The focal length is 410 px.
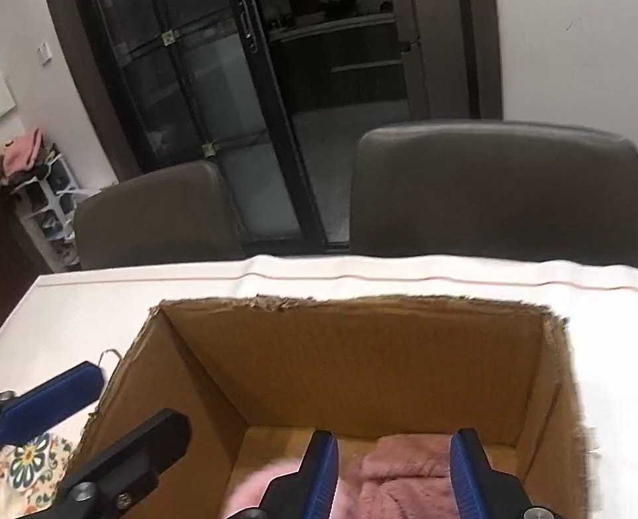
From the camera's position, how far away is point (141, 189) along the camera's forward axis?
0.628m

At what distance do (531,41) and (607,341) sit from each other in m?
0.960

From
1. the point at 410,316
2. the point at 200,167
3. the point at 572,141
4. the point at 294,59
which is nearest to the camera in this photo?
the point at 410,316

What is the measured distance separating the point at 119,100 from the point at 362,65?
1979mm

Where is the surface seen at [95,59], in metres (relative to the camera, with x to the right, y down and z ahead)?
(-0.994, -0.896, 1.426)

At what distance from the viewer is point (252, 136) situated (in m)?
1.545

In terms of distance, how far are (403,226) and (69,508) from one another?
482mm

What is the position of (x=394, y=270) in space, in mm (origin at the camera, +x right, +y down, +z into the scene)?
(83, 12, 449)

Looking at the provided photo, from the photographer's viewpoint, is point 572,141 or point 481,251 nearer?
point 572,141

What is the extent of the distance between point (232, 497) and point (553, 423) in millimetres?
239

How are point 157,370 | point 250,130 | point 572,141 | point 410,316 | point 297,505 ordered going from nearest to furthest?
point 297,505
point 410,316
point 157,370
point 572,141
point 250,130

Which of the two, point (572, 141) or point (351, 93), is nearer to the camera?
point (572, 141)

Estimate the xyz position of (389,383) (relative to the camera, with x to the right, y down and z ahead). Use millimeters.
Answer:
(41, 74, 232)

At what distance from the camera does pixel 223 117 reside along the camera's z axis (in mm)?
1520

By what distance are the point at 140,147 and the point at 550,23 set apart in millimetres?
1649

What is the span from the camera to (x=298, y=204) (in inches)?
65.38

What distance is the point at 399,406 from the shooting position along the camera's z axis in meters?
0.245

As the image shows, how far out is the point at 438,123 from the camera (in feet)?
1.567

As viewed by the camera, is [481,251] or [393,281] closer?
[393,281]

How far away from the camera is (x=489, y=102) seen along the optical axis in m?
1.063

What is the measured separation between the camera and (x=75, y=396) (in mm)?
145

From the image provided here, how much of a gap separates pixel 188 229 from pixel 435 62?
1.055 metres

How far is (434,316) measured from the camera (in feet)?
0.617
